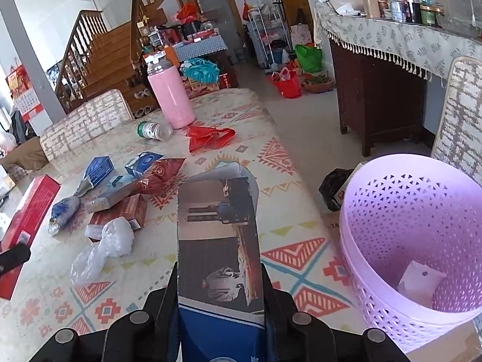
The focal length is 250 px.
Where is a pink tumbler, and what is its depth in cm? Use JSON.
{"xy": [165, 81], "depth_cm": 49.0}
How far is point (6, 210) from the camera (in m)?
0.66
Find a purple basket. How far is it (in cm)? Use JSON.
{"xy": [407, 207], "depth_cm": 28.1}
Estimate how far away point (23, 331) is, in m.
0.25
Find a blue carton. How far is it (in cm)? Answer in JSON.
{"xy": [136, 166], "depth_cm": 43.2}
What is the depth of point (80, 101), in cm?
329.1
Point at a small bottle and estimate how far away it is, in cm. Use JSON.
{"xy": [152, 131], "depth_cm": 53.2}
